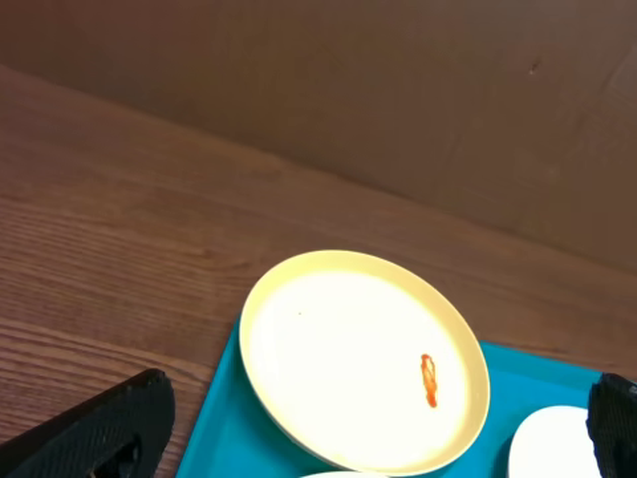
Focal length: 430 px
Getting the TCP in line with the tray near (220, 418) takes 93 millimetres left and 130 millimetres down.
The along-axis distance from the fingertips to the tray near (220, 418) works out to 106 millimetres.
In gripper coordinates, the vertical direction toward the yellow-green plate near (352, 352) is down.
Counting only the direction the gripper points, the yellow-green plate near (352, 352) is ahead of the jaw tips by 179 millimetres.
